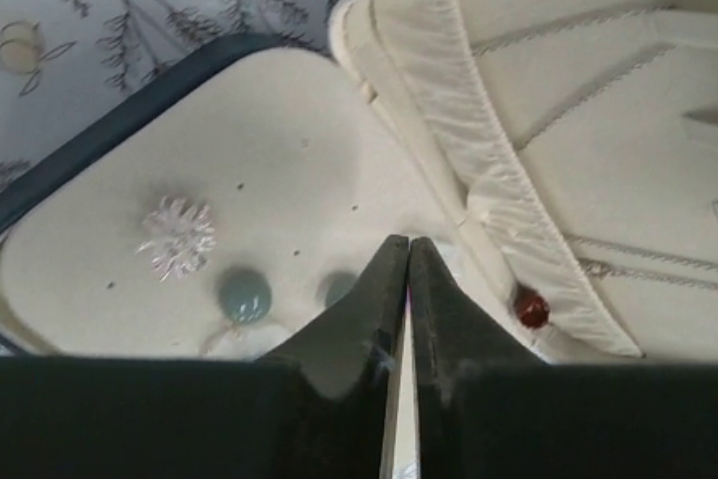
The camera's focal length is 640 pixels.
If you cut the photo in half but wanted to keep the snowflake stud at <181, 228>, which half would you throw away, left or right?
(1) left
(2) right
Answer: (2) right
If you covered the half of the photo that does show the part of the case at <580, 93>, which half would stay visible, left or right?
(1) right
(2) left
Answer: (2) left
